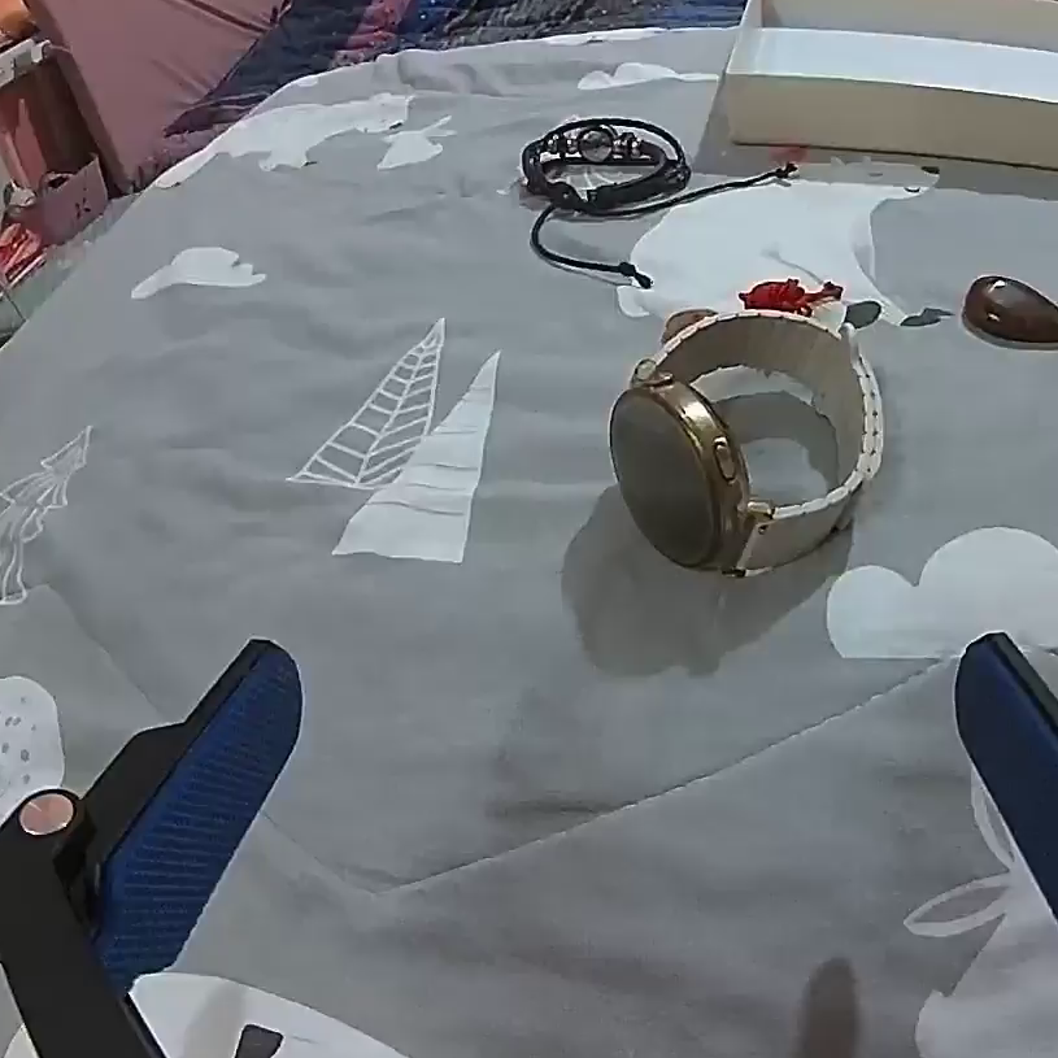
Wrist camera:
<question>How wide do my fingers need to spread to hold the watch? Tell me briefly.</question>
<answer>Best guess: 6.5 centimeters.</answer>
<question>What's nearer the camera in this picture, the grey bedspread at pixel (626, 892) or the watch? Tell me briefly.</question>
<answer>The grey bedspread, it seems.</answer>
